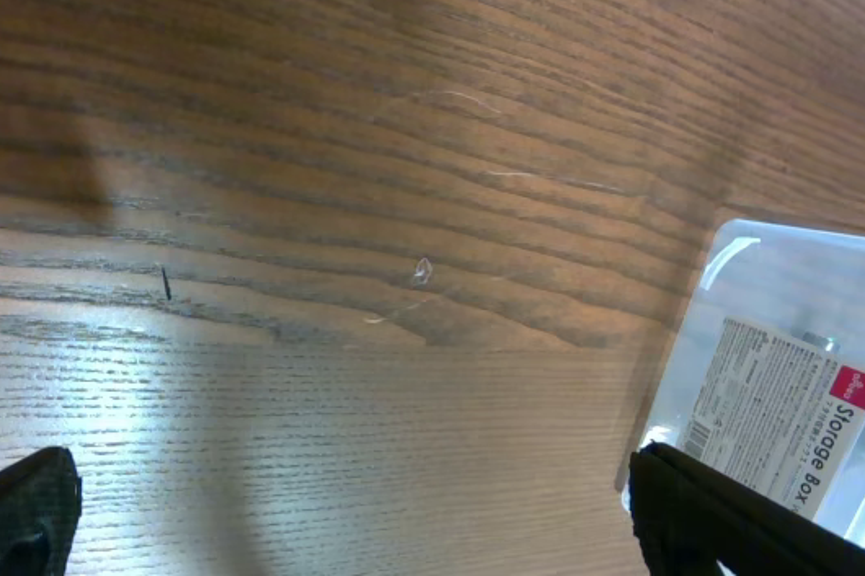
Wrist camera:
Fingertips: closer than 9 cm to the white label? Reply YES or NO.
NO
